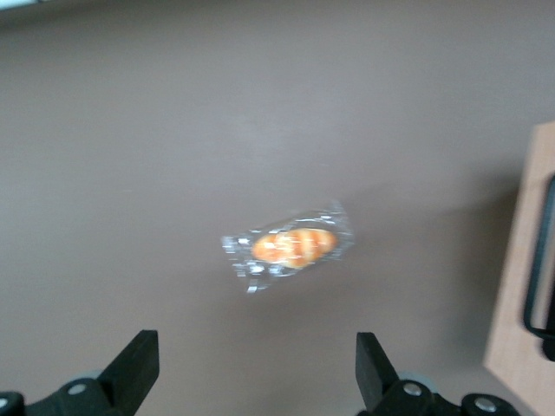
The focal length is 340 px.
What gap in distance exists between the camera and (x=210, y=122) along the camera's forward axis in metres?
0.544

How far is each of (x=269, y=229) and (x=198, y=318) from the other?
19.6 cm

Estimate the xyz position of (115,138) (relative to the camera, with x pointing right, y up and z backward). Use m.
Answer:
(-0.268, 0.121, -0.546)

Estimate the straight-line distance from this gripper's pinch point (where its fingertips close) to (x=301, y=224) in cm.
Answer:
39.5

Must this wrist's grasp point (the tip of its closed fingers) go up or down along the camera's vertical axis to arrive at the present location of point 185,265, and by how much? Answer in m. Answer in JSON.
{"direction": "down", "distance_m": 0.037}

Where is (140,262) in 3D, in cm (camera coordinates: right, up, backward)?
(-23.4, -8.3, -56.5)

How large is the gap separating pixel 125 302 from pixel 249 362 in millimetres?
236

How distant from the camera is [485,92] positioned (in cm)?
54.0

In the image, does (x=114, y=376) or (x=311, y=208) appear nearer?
(x=114, y=376)

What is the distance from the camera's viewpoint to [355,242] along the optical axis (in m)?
0.560

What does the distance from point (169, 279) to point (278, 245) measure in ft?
0.640

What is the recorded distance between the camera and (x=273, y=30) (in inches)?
20.89

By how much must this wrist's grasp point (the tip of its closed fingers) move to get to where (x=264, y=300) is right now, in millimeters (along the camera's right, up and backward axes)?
(-15, -96, -404)

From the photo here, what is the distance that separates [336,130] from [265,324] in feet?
1.132

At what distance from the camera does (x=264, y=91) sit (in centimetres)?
53.9

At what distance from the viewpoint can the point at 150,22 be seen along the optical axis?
20.84 inches

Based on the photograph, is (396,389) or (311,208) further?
(311,208)

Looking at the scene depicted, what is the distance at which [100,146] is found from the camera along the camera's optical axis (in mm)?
547

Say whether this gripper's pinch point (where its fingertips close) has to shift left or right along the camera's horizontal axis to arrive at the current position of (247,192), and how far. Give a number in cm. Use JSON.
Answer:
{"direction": "left", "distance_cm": 4.1}

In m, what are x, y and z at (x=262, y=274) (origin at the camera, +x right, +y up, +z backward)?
(-0.029, -0.103, -0.562)

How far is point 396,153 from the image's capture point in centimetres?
54.9

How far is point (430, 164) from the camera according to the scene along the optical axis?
551 millimetres

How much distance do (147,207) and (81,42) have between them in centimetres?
28.0

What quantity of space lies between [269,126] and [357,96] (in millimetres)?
150

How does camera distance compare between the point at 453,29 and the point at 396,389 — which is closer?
the point at 396,389
